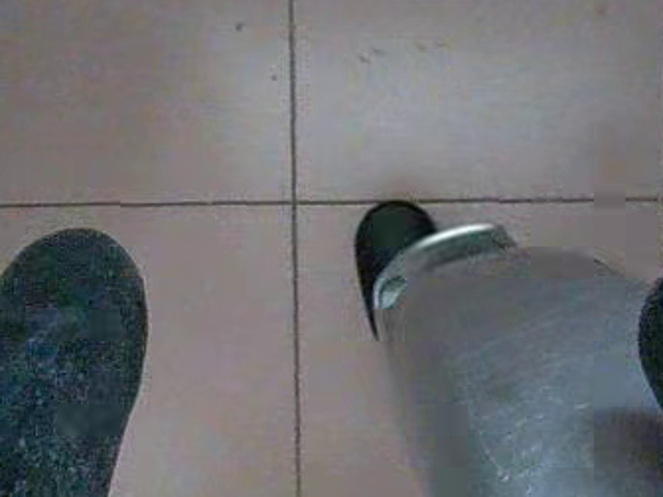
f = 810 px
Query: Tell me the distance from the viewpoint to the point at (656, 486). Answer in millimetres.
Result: Estimated at 101 mm.
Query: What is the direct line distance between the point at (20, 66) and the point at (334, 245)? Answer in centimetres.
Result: It's about 27.8 cm.
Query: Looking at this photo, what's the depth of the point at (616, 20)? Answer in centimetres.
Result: Its depth is about 58.5 cm.
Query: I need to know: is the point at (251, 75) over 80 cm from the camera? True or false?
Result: false
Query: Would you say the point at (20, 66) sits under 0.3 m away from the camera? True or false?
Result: false
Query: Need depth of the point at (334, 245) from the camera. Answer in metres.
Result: Looks like 0.616 m.
